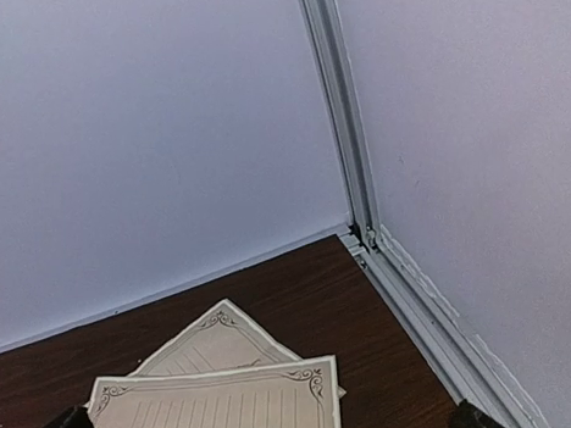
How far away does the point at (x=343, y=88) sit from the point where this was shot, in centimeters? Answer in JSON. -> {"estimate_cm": 45.8}
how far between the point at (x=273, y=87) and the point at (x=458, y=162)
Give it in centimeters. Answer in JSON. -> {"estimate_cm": 24.1}
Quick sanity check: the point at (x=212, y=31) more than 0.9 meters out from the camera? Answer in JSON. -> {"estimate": false}
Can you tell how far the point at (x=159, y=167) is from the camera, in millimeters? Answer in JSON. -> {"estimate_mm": 465}
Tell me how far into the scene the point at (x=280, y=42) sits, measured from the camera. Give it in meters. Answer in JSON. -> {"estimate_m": 0.440}
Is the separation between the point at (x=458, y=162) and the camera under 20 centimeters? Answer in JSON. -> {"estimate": false}
